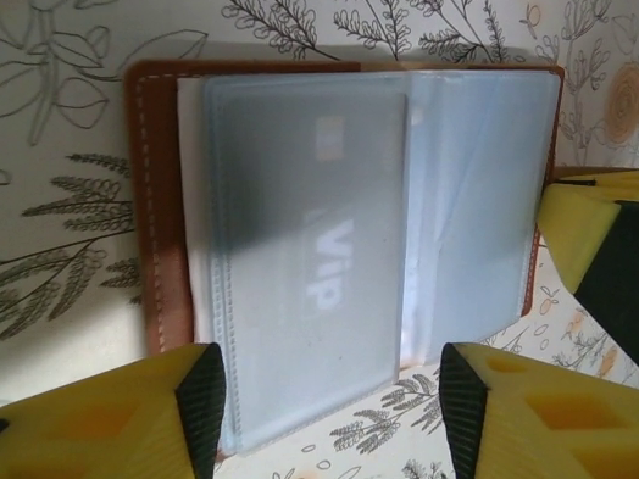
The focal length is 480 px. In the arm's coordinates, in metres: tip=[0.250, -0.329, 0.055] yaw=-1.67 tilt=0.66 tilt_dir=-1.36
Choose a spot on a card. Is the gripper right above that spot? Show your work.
Card: pixel (307, 251)
Spot straight below the gripper: (264, 310)
Gap right in the image ≈ 0.013 m
Gap up in the image ≈ 0.012 m
Image right, in the arm's axes = (cos(yaw), sin(yaw)) = (cos(-1.67), sin(-1.67)) = (-0.099, -0.995)
Image up, in the arm's axes = (-sin(yaw), cos(yaw)) = (0.995, -0.099)
Move = gap right × image right + gap up × image up = 0.013 × (-0.099, -0.995) + 0.012 × (0.995, -0.099) = (0.011, -0.014) m
Target = tip + move = (0.250, -0.329) + (0.011, -0.014) = (0.261, -0.343) m
Distance to move = √(0.011² + (-0.014)²) = 0.018 m
Lined up (within 0.02 m)? 0.018 < 0.02, so yes
